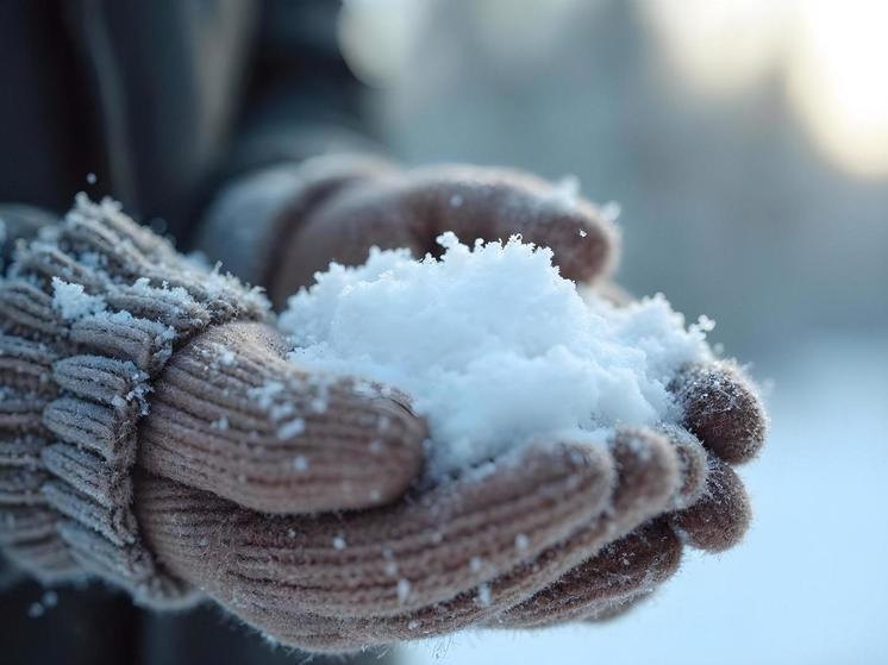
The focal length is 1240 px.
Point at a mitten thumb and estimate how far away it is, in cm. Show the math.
Position in the image: (276, 427)
Edge pixels: (152, 399), (419, 463)
Span in the image = √((419 - 152)² + (463 - 399)²) = 275 px
Physical span ≈ 7.5 cm
Distance = focal length × physical span / span in the image = 1240 × 7.5 / 275 = 33.8 cm
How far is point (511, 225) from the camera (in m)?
0.45
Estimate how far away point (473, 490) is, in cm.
32.8
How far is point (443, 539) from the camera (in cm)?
32.8
